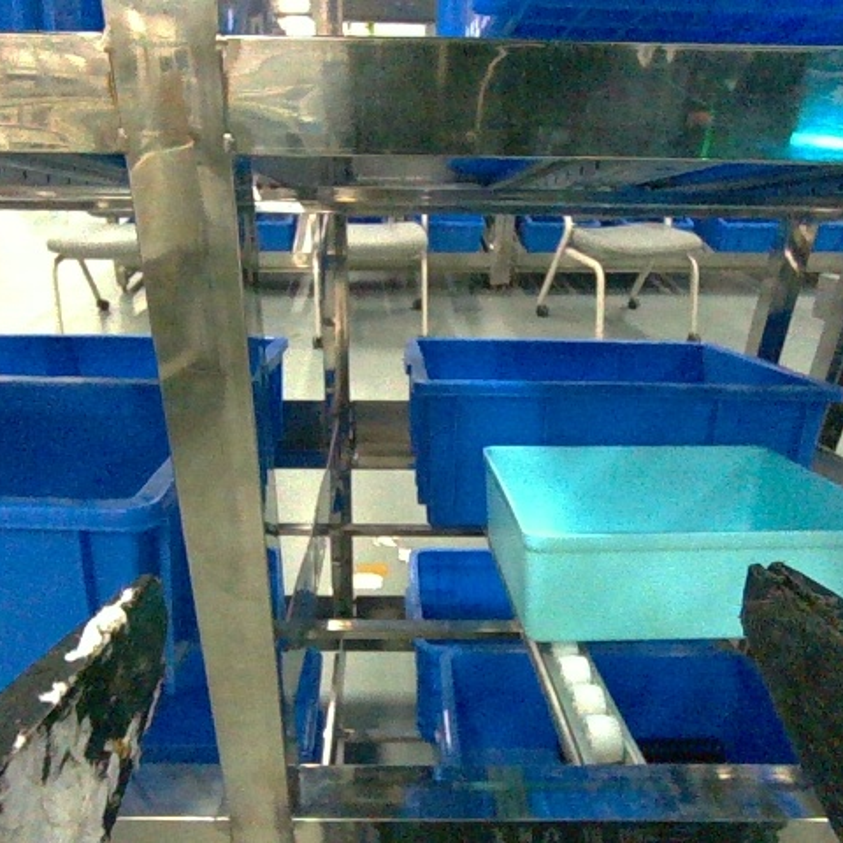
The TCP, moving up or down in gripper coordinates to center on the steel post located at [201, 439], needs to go 80 millimetres down.
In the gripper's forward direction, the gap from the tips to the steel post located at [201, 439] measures 177 millimetres.
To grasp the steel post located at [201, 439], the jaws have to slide left.
